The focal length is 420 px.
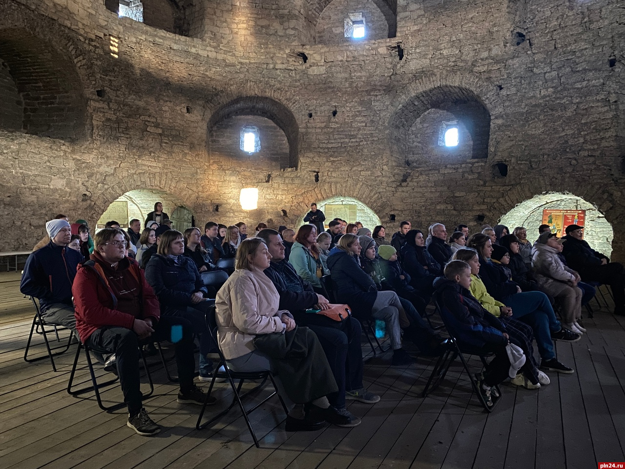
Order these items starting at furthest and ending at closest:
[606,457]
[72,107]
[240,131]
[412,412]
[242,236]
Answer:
[240,131] → [72,107] → [242,236] → [412,412] → [606,457]

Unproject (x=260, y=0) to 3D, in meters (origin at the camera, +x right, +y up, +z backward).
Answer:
(-1.60, 7.21, -12.88)

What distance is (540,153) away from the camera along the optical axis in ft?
34.3

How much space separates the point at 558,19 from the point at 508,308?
978 cm

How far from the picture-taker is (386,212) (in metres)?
12.2

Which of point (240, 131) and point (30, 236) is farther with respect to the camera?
point (240, 131)

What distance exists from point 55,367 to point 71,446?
163cm

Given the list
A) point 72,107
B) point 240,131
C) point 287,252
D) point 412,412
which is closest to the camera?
point 412,412

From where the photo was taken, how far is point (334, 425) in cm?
289

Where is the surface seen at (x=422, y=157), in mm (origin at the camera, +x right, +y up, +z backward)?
(4065, 2852, -15523)

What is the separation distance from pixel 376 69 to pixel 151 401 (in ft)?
37.2

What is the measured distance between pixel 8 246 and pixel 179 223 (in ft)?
15.0

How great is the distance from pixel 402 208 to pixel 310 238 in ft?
27.3

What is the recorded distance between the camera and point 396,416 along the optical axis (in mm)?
3006

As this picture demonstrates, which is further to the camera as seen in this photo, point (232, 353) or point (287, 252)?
point (287, 252)

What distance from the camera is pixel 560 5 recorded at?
33.4ft

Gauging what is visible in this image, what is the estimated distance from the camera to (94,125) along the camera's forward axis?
10.5 metres

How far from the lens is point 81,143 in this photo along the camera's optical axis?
10367mm

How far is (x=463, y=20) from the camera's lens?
37.4ft

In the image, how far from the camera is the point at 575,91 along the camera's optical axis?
10.0 meters

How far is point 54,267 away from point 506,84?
11108 millimetres

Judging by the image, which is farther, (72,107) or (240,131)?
(240,131)

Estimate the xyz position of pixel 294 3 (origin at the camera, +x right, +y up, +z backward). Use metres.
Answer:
(-0.57, 7.19, -13.02)
